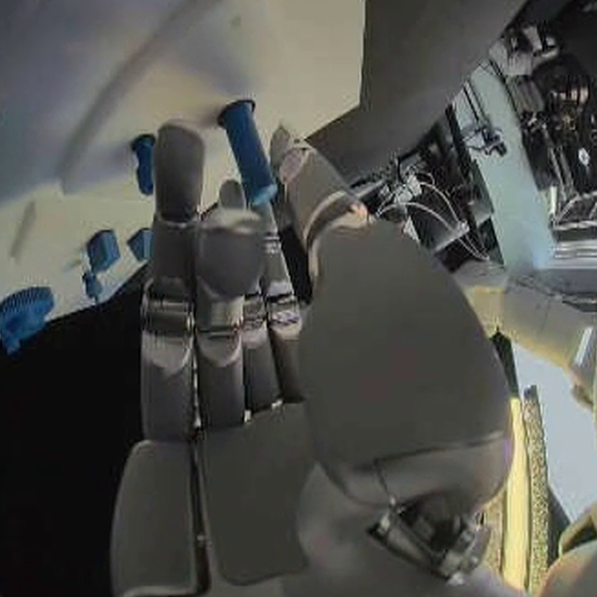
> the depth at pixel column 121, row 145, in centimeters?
~8.8 centimeters
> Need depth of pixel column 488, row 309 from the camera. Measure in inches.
~15.4 inches
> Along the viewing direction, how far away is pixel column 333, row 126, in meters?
~0.216 meters
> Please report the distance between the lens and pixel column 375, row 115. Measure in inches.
~9.4 inches
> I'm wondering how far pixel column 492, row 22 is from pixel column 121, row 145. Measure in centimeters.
~29.8 centimeters
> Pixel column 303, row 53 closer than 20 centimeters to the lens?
yes
